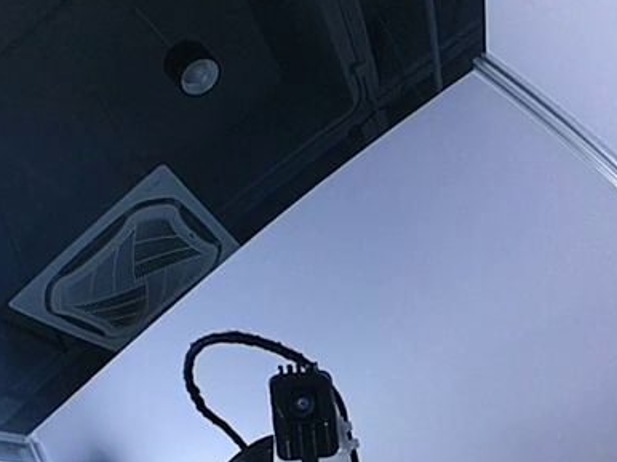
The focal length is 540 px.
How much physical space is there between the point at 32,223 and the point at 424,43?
6.685 ft

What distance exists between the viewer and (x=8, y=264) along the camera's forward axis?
6.645 feet

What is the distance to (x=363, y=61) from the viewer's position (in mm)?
2489

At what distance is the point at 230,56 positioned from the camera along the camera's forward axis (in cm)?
209.4

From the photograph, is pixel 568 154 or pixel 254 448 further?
pixel 568 154

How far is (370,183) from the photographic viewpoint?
83.2cm

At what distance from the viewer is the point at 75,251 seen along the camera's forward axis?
2.187m

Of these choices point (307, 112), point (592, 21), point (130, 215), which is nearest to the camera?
point (592, 21)

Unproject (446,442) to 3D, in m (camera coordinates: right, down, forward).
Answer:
(0.177, 0.270, 0.645)

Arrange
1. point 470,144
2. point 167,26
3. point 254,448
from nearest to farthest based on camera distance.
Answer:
point 254,448 → point 470,144 → point 167,26

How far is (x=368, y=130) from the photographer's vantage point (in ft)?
9.318

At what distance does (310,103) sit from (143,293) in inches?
47.68

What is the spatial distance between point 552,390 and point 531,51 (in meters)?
0.508

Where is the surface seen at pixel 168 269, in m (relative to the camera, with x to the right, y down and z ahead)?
(-0.681, 0.180, 2.583)

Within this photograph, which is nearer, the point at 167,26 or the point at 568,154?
the point at 568,154

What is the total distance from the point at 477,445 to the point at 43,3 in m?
1.725

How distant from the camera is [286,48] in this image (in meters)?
2.221

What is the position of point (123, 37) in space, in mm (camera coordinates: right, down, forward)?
(-655, -694, 1781)

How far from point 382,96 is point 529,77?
196.0 cm

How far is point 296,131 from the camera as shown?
2555 mm

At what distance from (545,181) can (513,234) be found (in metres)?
0.103

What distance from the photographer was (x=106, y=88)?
1867 mm

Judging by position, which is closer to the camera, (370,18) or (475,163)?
(475,163)
